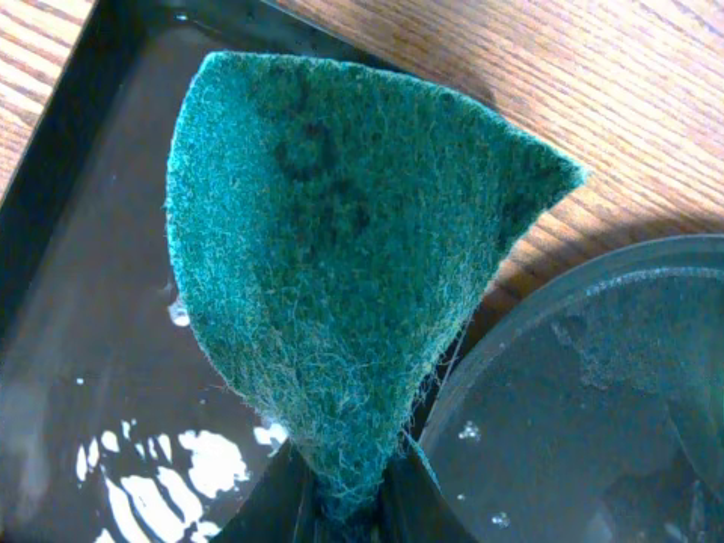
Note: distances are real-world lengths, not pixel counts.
| straight-line distance the spot at (696,223) to the spot at (195,501) | 30.4 cm |
| sensor-to-spot at (696,223) distance | 28.1 cm |
| the spot at (303,260) camera range | 7.4 cm |
